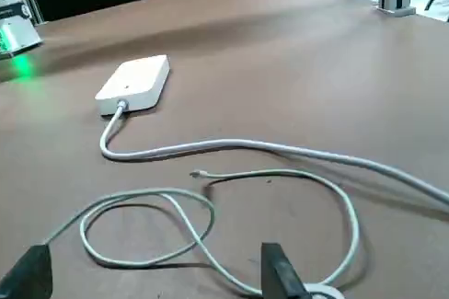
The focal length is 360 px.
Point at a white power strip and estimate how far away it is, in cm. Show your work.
Pixel: (137, 81)
Edge pixels: (100, 91), (166, 79)
Apparent size = sqrt((166 - 100)**2 + (91 - 79)**2) = 67 px
True size ~ 10.7 cm
Distance from the camera = focal length * true size / apparent size = 360 * 10.7 / 67 = 57.5 cm
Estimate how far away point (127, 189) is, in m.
0.344
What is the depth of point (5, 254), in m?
0.297
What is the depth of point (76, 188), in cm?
36.5
